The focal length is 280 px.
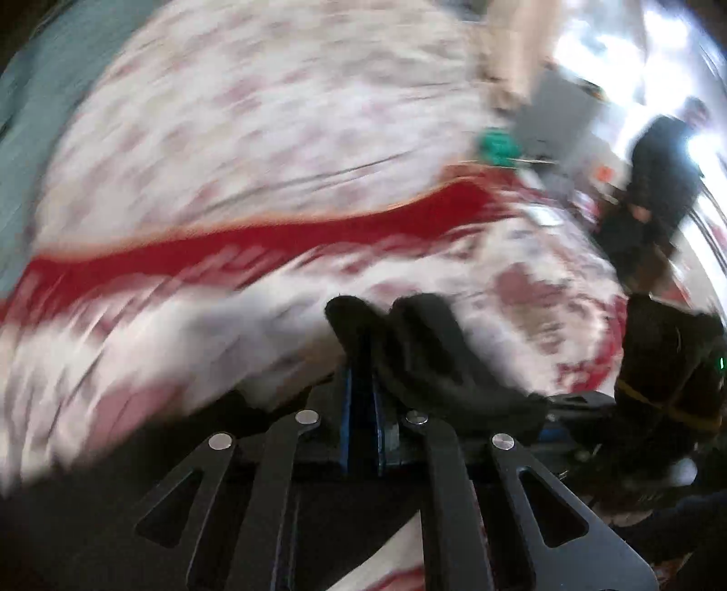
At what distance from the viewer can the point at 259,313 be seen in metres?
0.245

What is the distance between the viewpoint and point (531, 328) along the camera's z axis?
0.403 meters

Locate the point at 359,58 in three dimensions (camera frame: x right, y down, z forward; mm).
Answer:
(-1, -416, 354)

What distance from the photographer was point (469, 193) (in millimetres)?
503

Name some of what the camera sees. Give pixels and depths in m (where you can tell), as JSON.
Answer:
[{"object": "bedspread", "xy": [255, 137], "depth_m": 0.313}, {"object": "red band", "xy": [282, 241]}]

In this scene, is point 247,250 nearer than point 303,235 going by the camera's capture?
Yes

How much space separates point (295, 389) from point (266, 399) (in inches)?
0.99

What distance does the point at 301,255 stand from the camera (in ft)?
1.091

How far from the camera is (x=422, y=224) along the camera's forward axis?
51.0 centimetres

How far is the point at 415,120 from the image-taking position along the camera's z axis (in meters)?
0.474

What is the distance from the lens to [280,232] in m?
0.357

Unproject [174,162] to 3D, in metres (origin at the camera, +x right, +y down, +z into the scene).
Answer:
(-0.228, -0.166, 0.259)

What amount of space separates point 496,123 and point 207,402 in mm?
878

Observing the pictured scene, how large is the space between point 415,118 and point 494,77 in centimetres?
33.4

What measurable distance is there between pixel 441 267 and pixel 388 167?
7.96 inches

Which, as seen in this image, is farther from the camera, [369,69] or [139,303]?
[369,69]

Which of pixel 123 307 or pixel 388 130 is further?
pixel 388 130

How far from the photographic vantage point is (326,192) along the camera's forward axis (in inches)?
16.27
